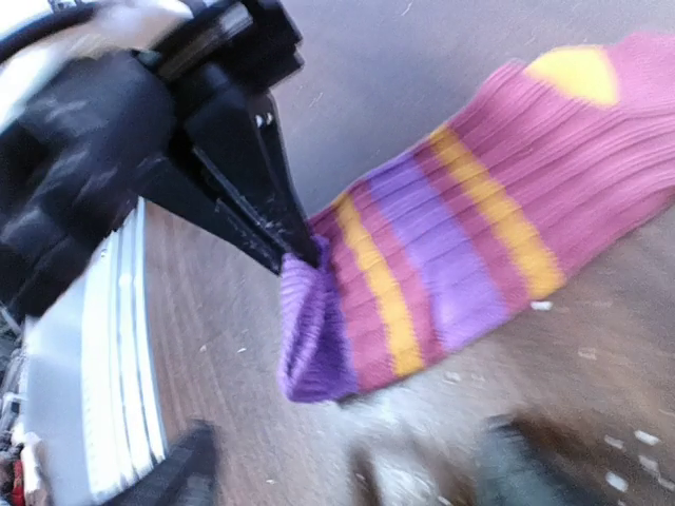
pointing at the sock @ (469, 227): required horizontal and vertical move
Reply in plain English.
Adjust 4.3 centimeters right and 4.6 centimeters up.
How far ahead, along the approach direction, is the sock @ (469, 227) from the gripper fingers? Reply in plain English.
5.3 centimeters ahead.
